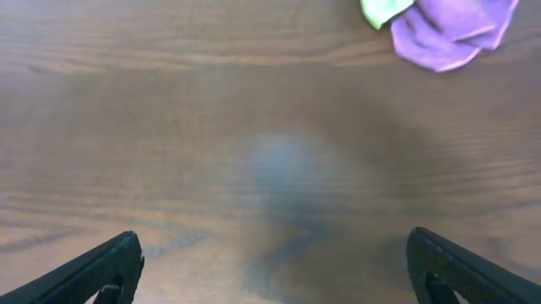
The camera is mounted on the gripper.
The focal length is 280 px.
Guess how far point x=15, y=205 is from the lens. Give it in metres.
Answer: Somewhere near 0.233 metres.
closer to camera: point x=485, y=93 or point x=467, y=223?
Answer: It's point x=467, y=223.
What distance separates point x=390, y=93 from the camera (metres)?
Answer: Roughly 0.270 metres.
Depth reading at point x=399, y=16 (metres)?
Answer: The depth is 0.299 metres.
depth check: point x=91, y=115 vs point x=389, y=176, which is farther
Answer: I'd go with point x=91, y=115.
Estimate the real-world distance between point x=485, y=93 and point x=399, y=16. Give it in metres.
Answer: They're about 0.119 metres apart.
